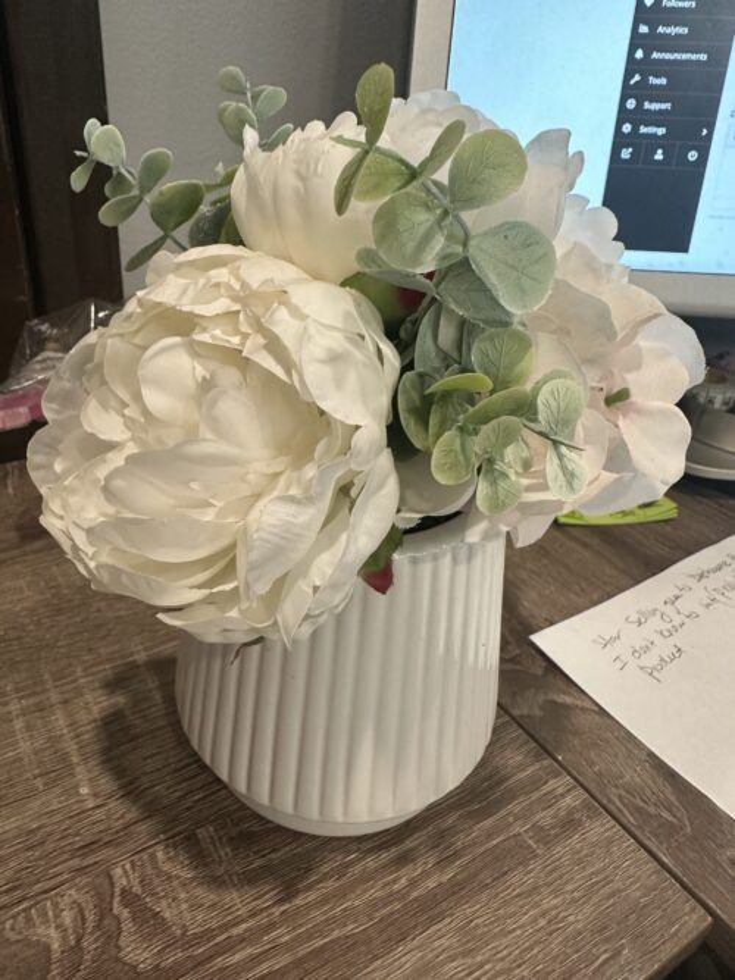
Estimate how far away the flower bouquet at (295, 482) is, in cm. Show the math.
Opposite edges: (382, 62), (382, 830)
True span ≈ 25.8 cm
Span in the image = 830 - 62 = 768 px
Focal length ≈ 820 px
Distance from the camera = focal length · true span / span in the image = 820 · 25.8 / 768 = 27.5 cm
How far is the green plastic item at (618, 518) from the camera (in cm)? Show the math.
Opposite edges: (558, 524), (677, 505)
True span ≈ 10.7 cm
Span in the image = √((677 - 558)² + (524 - 505)²) = 121 px
Distance from the camera = focal length · true span / span in the image = 820 · 10.7 / 121 = 72.5 cm
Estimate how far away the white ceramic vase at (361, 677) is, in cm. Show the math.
Opposite edges: (175, 671), (499, 671)
True span ≈ 14.8 cm
Span in the image = 499 - 175 = 324 px
Distance from the camera = focal length · true span / span in the image = 820 · 14.8 / 324 = 37.5 cm
